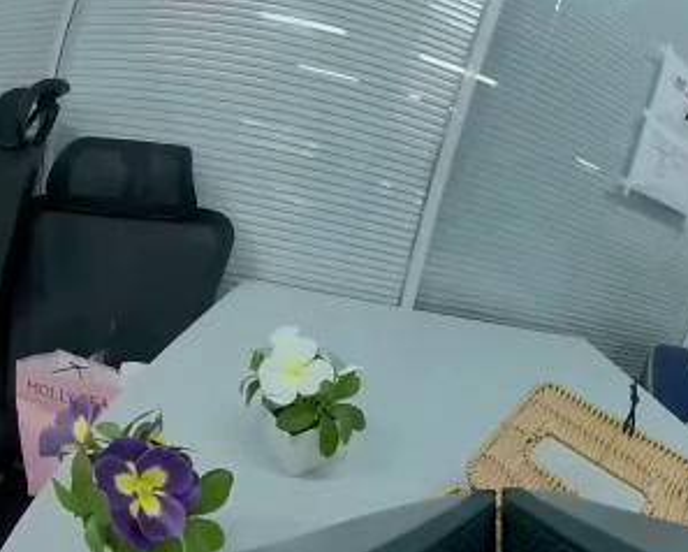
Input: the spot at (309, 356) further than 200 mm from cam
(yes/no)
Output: Yes.
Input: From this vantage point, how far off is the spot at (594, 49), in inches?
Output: 28.4 in.
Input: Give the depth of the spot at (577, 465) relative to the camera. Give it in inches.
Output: 14.3 in.
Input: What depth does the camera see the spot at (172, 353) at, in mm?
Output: 562 mm.
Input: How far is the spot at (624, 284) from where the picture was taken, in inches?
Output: 34.0 in.
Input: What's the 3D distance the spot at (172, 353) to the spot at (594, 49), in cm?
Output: 118.5 cm.
